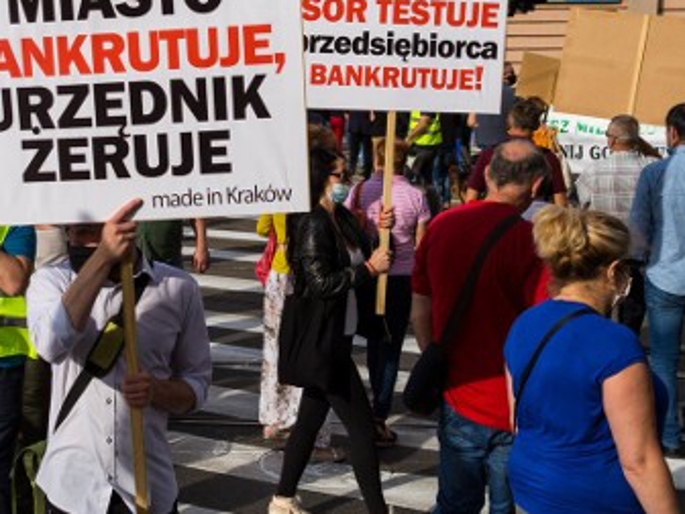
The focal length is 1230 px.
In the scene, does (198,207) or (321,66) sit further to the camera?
(321,66)

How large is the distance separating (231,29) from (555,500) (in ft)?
5.28

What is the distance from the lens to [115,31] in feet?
11.6

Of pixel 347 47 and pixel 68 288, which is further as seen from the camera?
pixel 347 47

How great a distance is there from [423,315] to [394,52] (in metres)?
2.30

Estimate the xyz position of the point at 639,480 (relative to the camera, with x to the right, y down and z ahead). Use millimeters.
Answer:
(753, 573, 3322)

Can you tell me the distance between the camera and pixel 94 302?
3368 millimetres

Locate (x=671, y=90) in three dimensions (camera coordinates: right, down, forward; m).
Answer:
(2.52, -1.30, 9.90)

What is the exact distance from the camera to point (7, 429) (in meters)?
4.82

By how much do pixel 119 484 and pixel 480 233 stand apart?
1681 mm

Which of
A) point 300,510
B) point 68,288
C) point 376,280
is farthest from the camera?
point 376,280

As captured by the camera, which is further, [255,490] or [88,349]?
[255,490]

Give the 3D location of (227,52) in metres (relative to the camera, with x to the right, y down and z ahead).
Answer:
(-0.34, -0.61, 3.60)

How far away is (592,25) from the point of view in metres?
9.97

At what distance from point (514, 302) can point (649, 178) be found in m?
3.09

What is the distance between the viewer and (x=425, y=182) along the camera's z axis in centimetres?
1493

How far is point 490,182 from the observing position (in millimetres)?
4652

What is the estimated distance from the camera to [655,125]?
992cm

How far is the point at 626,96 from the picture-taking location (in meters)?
9.99

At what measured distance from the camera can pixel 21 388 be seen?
487 cm

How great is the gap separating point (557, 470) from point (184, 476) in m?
3.44

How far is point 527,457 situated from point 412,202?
3783 millimetres

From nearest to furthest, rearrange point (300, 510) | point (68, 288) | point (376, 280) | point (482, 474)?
point (68, 288) → point (482, 474) → point (300, 510) → point (376, 280)
